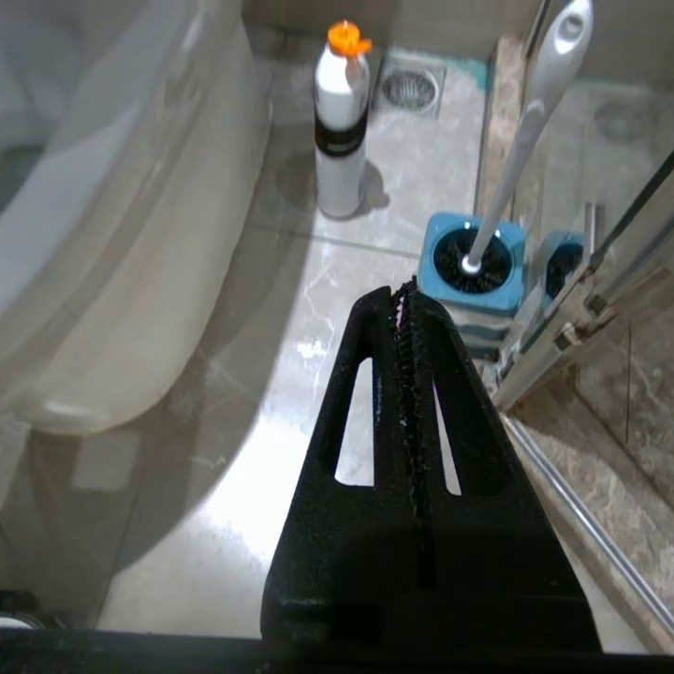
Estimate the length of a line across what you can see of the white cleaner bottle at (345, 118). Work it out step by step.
True size ≈ 5.5 cm
Opposite edges: (315, 118), (366, 119)
Size in the image = √((366 − 315)² + (119 − 118)²) = 51 px
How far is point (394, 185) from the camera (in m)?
0.800
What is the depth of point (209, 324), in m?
0.720
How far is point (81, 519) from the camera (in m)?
0.639
